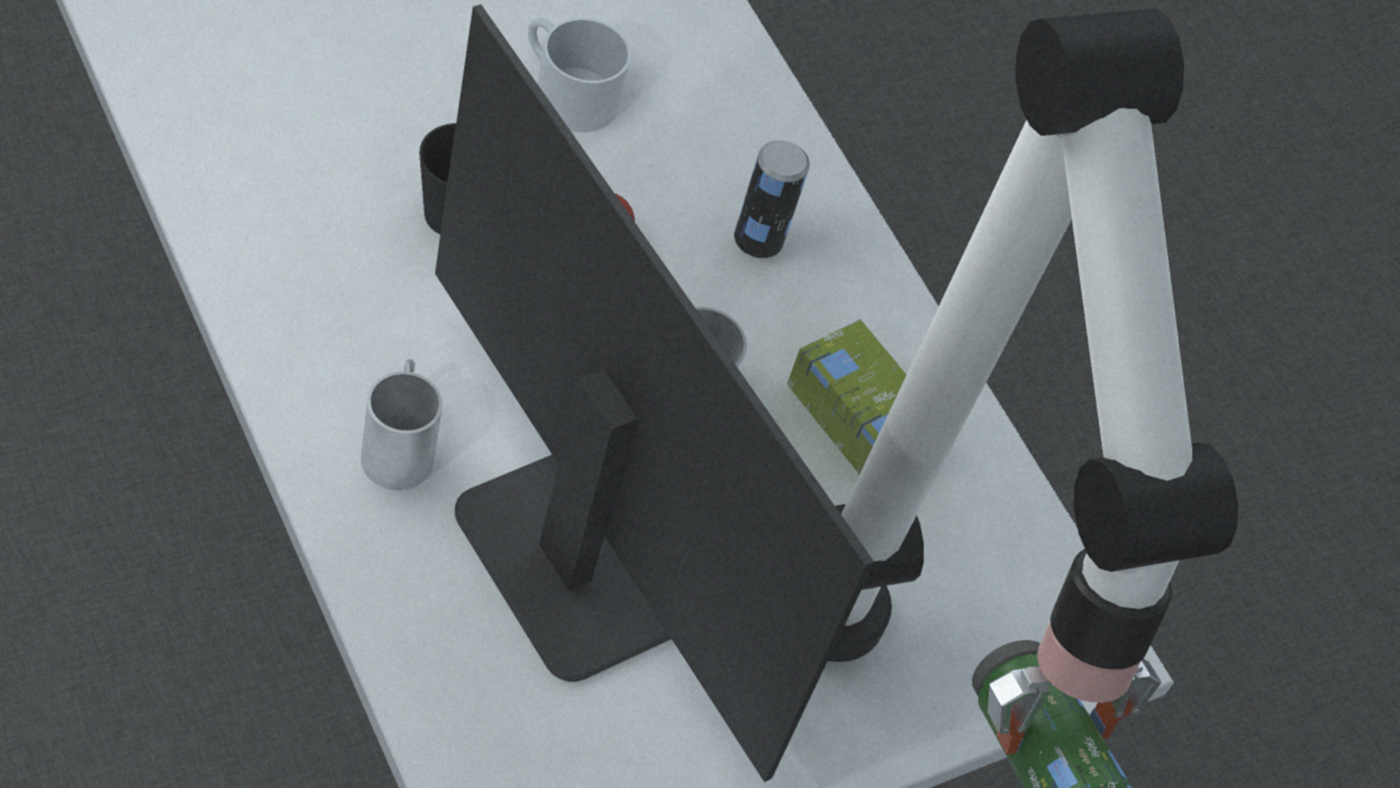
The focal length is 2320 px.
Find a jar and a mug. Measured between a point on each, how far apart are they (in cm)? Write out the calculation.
Jar: pixel (1052, 732), depth ≈ 171.7 cm
Mug: pixel (407, 412), depth ≈ 218.0 cm
Offset across the image ≈ 58.4 cm
Depth offset = 218.0 - 171.7 = 46.3 cm
Distance = √(offset across the image² + depth offset²) = √(58.4² + 46.3²) = 74.5 cm
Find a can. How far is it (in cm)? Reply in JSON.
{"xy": [771, 199], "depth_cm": 232.6}
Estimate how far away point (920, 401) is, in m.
1.84
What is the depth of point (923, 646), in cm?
217.8
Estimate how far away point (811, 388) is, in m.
2.28
